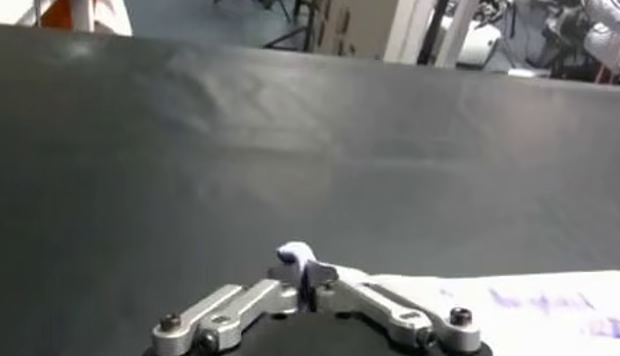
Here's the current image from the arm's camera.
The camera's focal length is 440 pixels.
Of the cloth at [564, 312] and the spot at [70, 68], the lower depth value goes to the cloth at [564, 312].
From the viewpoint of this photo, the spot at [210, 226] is 10.8 inches away.
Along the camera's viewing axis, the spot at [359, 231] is 11.8 inches out.
